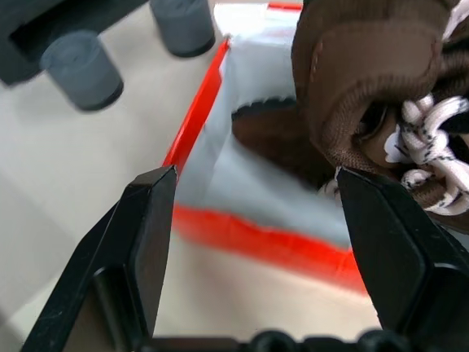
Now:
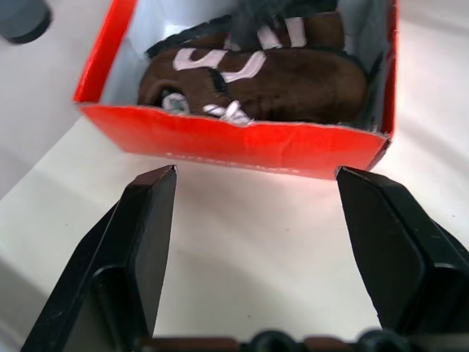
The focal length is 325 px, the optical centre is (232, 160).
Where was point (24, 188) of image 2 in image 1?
hidden
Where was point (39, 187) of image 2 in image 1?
hidden
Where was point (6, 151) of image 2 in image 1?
[61, 220]
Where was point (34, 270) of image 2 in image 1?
out of view
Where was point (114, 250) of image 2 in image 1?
on the gripper
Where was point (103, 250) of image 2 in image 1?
on the gripper
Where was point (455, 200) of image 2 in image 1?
out of view
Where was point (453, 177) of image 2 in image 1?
out of view
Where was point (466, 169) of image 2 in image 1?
out of view
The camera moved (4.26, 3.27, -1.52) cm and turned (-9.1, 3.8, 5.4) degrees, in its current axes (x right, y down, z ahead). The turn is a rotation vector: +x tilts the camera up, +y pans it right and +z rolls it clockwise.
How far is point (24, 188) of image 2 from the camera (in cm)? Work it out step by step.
Match in image 1: hidden, so can't triangulate
Depth ≈ 28.7 cm
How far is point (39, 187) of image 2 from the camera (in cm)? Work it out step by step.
Match in image 1: hidden, so can't triangulate
Depth ≈ 28.5 cm
